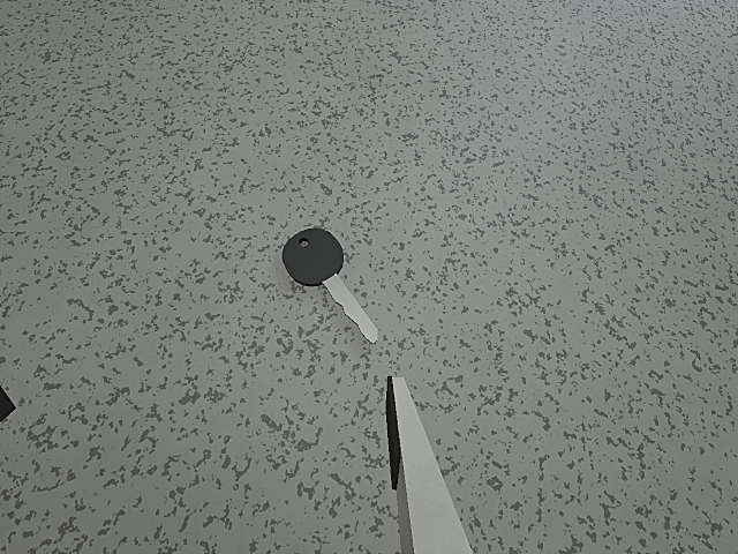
The distance of the key located at column 324, row 271 from the surface at column 223, row 326 is about 0.04m.
The distance of the surface at column 605, row 252 from the surface at column 102, row 13 is about 0.29m.
The distance of the surface at column 180, row 178 from the surface at column 422, row 189 is about 0.11m.
The distance of the surface at column 348, row 254 from the surface at column 238, row 100 is about 0.10m.
